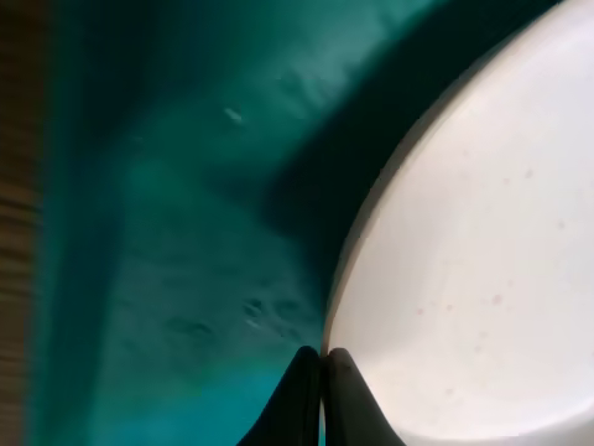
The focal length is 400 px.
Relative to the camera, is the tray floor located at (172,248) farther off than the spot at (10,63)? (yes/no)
yes
